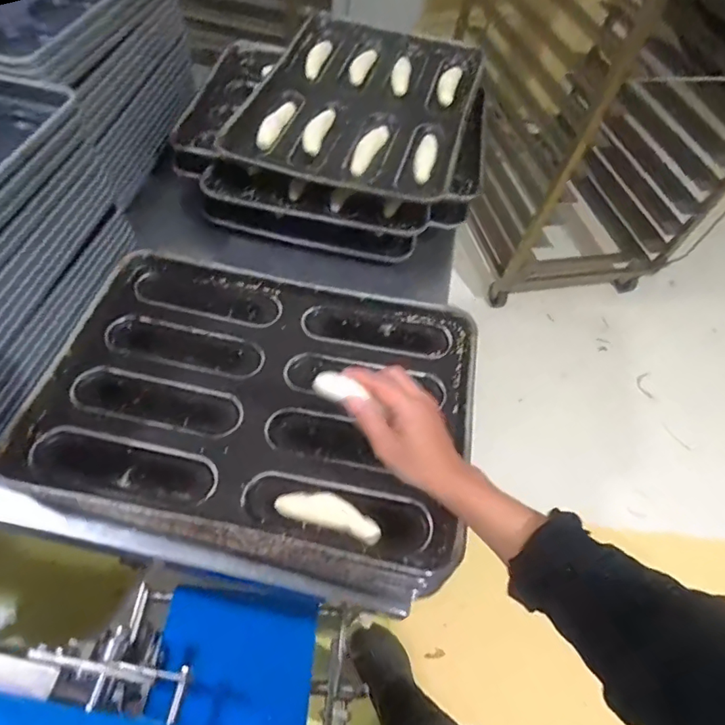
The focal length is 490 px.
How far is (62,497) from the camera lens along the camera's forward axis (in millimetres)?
532

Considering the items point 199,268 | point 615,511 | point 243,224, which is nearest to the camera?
point 199,268

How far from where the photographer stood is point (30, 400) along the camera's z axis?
0.587 meters

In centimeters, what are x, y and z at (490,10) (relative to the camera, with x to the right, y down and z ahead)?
(54.5, -149.5, 212.8)

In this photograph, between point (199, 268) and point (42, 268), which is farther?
point (199, 268)

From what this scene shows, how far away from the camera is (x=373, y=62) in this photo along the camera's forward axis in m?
1.035

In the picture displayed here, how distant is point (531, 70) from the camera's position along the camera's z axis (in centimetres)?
195.0

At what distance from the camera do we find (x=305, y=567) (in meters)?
0.530

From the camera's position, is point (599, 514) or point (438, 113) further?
point (599, 514)

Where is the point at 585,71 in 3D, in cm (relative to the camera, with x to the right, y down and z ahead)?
(73.4, -95.8, 165.2)

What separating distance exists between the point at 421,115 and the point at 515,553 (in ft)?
2.725

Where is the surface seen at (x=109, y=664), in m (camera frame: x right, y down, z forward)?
(-0.301, 0.360, 0.578)

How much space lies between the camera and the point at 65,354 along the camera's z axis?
63.3 cm

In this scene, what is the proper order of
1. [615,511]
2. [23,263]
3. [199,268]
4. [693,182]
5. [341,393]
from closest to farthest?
[341,393] < [23,263] < [199,268] < [615,511] < [693,182]

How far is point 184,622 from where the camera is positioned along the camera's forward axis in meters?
0.664

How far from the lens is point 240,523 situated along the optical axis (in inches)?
21.22

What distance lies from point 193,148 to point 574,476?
5.398 feet

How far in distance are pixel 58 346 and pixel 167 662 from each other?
436mm

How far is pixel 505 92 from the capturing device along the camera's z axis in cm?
211.6

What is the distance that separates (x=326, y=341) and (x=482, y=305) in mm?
1677

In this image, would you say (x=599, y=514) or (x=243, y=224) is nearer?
(x=243, y=224)

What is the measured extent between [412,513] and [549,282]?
74.09 inches

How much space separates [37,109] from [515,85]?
1953 mm
